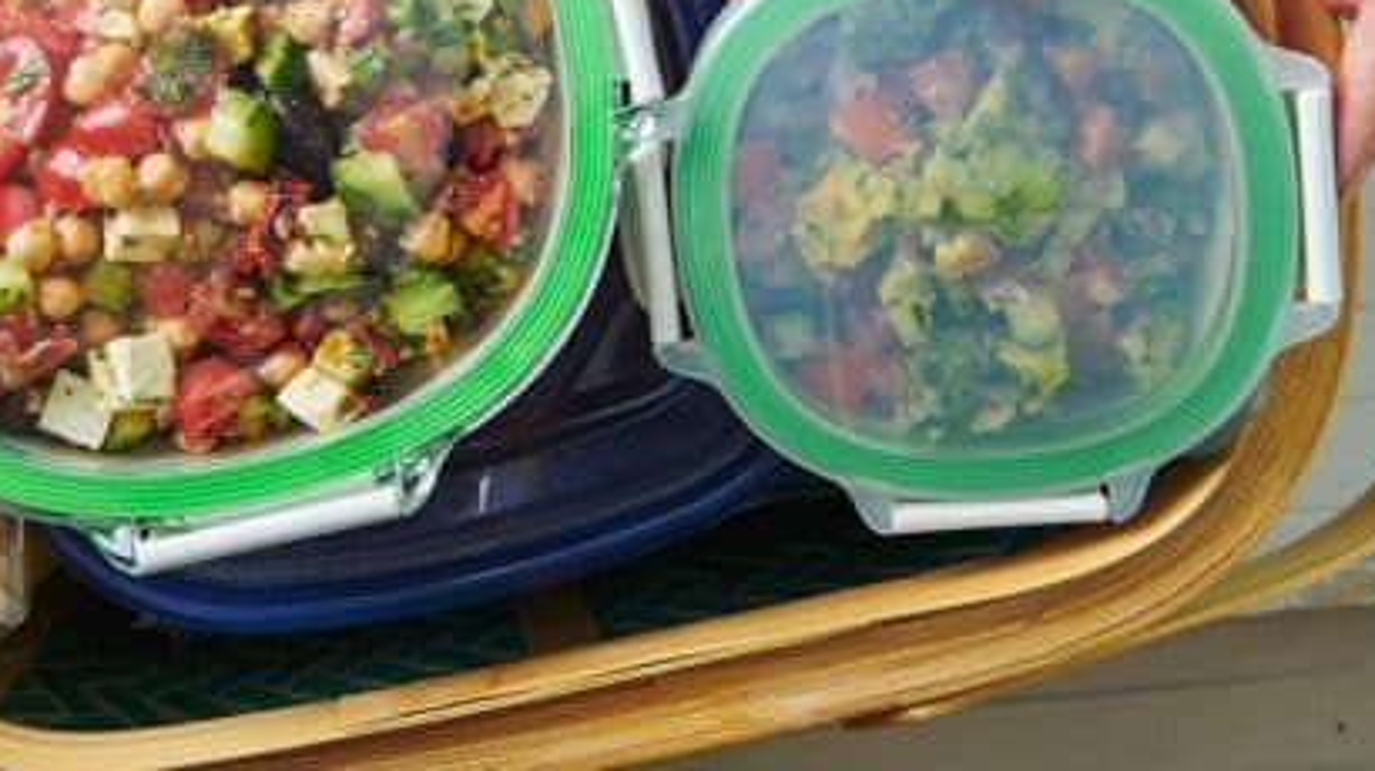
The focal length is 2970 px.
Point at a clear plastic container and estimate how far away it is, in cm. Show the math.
Position in the image: (991, 216)
Edges: (675, 222), (1333, 216)
Size in the image = √((1333 − 675)² + (222 − 216)²) = 658 px
Physical size ≈ 15.1 cm
Distance = focal length × physical size / size in the image = 2970 × 15.1 / 658 = 68.2 cm
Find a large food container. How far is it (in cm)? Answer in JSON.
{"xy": [605, 380], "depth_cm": 74.2}
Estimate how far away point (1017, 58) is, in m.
0.679
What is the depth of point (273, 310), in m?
0.679
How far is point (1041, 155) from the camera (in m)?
0.677
